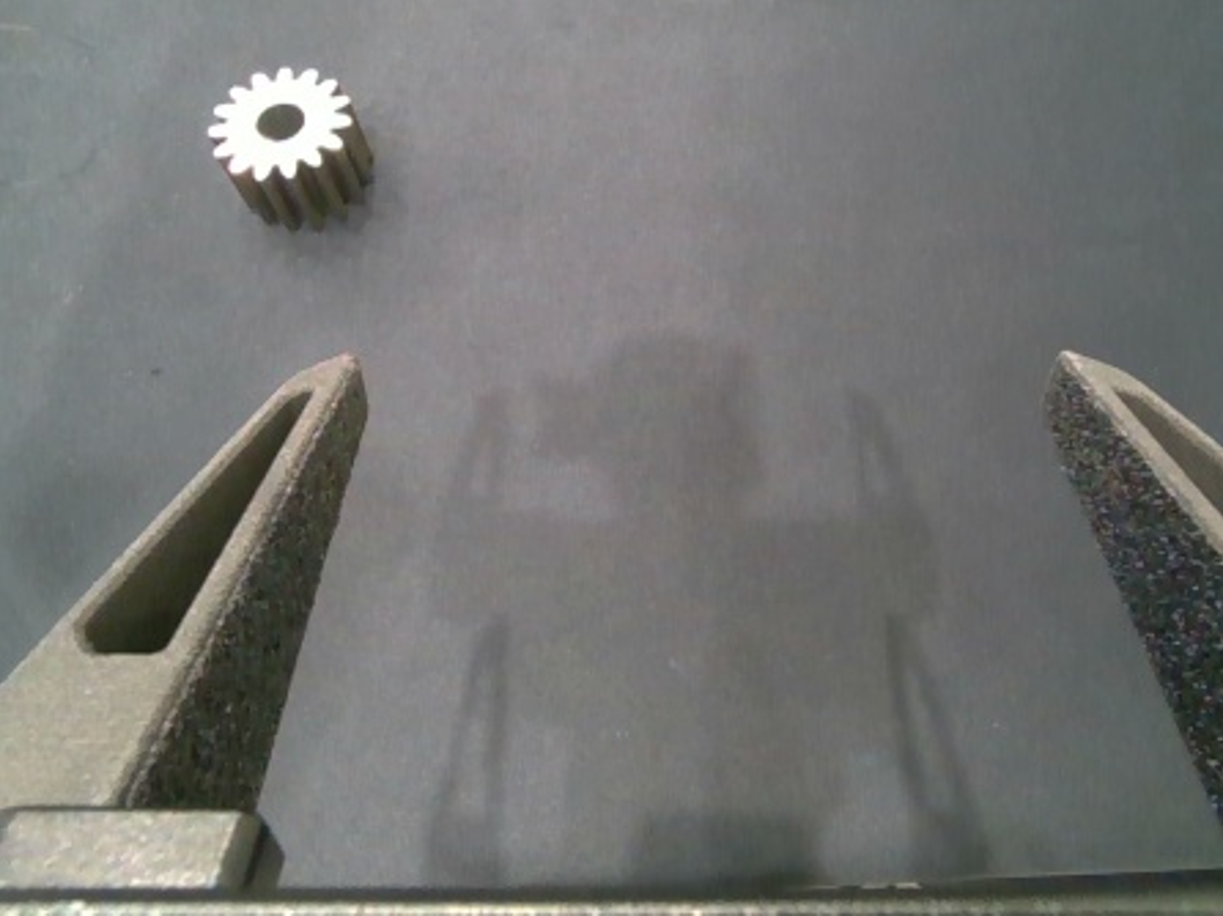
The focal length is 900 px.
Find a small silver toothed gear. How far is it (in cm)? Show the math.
Position in the image: (286, 133)
Opposite edges: (237, 183), (352, 109)
Span in the image = √((352 - 237)² + (183 - 109)²) = 137 px
True span ≈ 4.0 cm
Distance = focal length · true span / span in the image = 900 · 4.0 / 137 = 26.3 cm
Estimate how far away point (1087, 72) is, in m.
0.30
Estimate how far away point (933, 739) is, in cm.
22.0
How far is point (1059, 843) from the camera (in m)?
0.21
